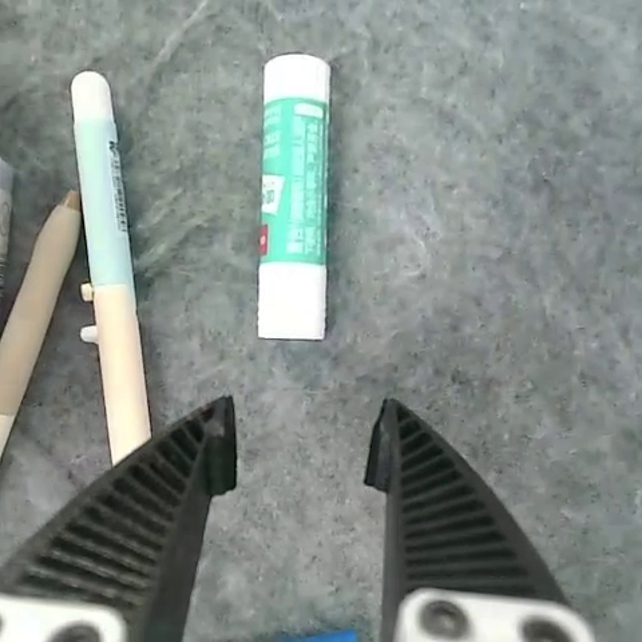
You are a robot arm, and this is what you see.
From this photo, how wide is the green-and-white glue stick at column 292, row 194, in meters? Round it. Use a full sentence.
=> Measured across, the green-and-white glue stick at column 292, row 194 comes to 0.02 meters.
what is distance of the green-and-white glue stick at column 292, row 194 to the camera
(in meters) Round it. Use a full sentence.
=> The green-and-white glue stick at column 292, row 194 has a depth from the camera of 0.18 meters.
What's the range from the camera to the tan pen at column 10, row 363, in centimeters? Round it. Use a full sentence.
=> The distance between the lens and the tan pen at column 10, row 363 is 18 centimeters.
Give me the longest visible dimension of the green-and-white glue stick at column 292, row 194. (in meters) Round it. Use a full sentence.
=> The estimated length of the green-and-white glue stick at column 292, row 194 is 0.08 meters.
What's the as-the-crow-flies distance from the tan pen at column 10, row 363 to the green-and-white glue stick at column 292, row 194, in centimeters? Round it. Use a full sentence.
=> The tan pen at column 10, row 363 and the green-and-white glue stick at column 292, row 194 sit about 10 centimeters from each other.
